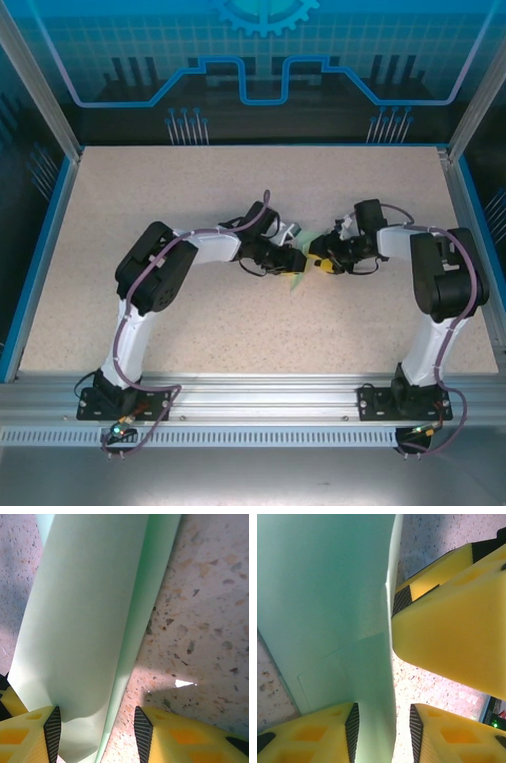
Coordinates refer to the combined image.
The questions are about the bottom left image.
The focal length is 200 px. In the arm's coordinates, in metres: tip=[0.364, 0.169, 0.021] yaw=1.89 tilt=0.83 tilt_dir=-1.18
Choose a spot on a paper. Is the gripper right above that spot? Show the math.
Paper: pixel (84, 617)
Spot straight below the gripper: (109, 707)
Gap right in the picture ≈ -0.011 m
Gap up in the picture ≈ 0.045 m
Picture right, in the arm's axes = (cos(yaw), sin(yaw)) = (cos(1.89), sin(1.89)) = (-0.314, 0.949)
Picture up, in the arm's axes = (-sin(yaw), cos(yaw)) = (-0.949, -0.314)
Move = gap right × picture right + gap up × picture up = -0.011 × (-0.314, 0.949) + 0.045 × (-0.949, -0.314) = (-0.039, -0.025) m
Target = tip + move = (0.364, 0.169) + (-0.039, -0.025) = (0.325, 0.144) m
Distance to move = √((-0.039)² + (-0.025)²) = 0.046 m
Lined up (within 0.02 m)? 0.046 ≥ 0.02, so no
